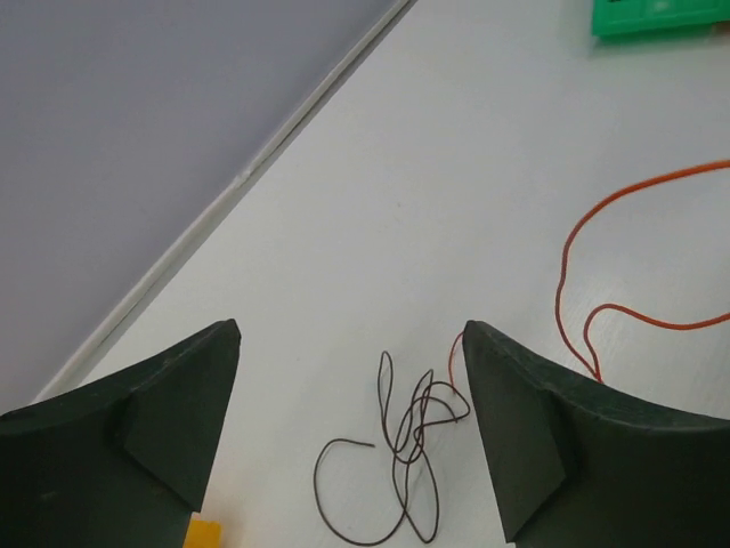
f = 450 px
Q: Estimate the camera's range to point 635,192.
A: About 38.0 cm from the camera.
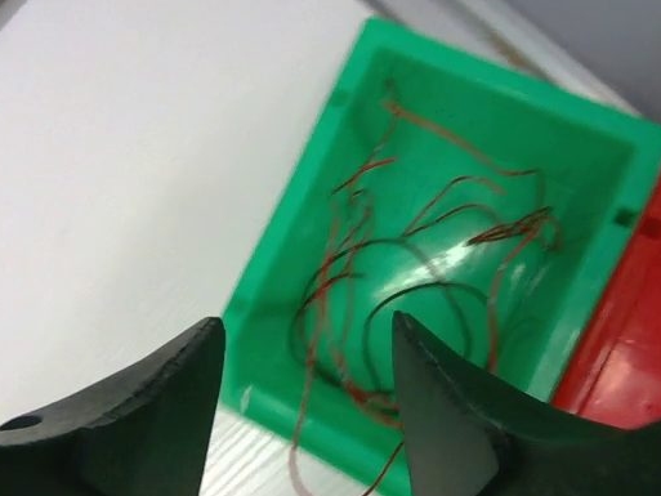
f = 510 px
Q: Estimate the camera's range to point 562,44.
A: About 29.3 cm from the camera.
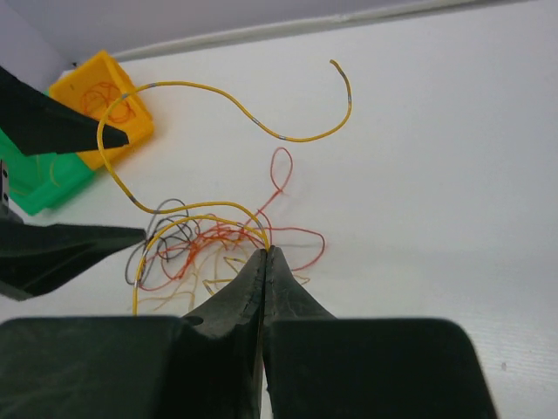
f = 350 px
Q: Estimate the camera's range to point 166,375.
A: About 3.1 cm from the camera.
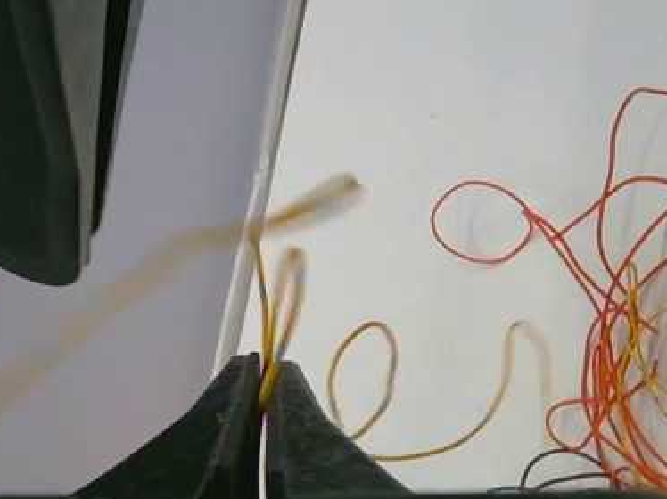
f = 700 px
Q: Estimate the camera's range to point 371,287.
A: About 47.6 cm from the camera.
